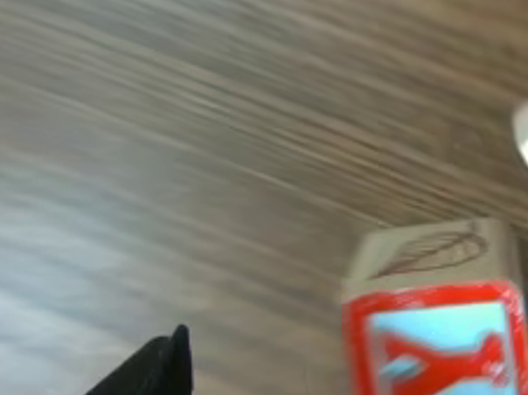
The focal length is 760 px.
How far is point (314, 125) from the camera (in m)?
0.15
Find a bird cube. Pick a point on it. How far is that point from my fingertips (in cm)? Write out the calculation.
Where the fingertips would meet: at (369, 374), depth ≈ 9.5 cm
Bird cube: at (433, 298), depth ≈ 12.1 cm
Forward = object depth − fingertip depth = 12.1 − 9.5 = 2.6 cm
Right of the fingertips ≈ 1.0 cm
Down from the fingertips ≈ -0.3 cm
Distance = √(forward² + right² + down²) = √(2.6² + 1.0² + (-0.3)²) = 2.8 cm
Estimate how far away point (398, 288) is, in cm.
12.3
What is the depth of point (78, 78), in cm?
15.7
